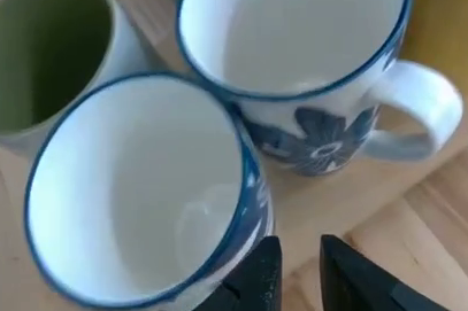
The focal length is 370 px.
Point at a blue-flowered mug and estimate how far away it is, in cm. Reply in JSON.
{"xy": [268, 26], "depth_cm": 15.9}
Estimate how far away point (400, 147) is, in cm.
15.9
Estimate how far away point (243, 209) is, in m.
0.116
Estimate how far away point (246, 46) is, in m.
0.159
